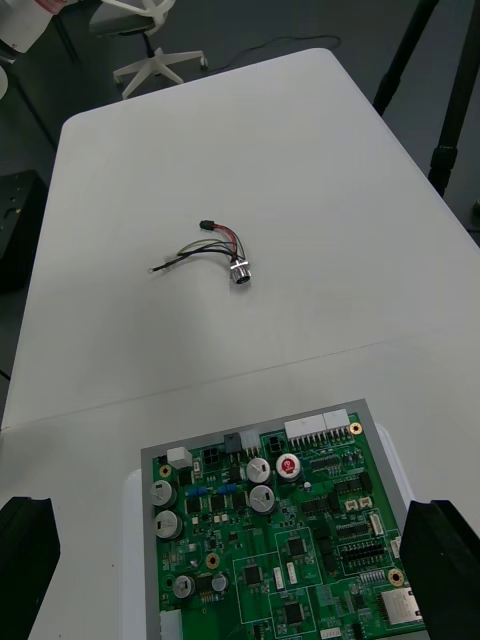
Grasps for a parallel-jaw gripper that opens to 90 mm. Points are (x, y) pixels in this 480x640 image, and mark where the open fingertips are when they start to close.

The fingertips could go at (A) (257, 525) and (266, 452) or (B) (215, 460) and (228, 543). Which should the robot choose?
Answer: A

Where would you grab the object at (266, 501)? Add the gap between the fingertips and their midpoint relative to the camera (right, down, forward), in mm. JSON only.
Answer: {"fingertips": [[253, 448], [271, 530]], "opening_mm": 59, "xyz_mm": [21, 125, 294]}

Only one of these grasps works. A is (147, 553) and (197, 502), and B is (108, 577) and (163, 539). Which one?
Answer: A

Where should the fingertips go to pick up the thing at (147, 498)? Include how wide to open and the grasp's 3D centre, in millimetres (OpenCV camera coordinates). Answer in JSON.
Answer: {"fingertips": [[141, 523], [192, 486]], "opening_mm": 46, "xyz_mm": [-52, 141, 300]}

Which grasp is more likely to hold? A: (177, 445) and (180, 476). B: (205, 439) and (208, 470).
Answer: A

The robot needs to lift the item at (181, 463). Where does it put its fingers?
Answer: [[181, 439], [183, 480]]

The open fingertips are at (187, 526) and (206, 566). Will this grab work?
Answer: No

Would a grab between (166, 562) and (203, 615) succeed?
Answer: Yes

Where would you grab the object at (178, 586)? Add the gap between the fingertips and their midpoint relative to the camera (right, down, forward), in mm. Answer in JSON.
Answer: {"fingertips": [[166, 598], [203, 573]], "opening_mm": 30, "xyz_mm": [-34, 185, 271]}

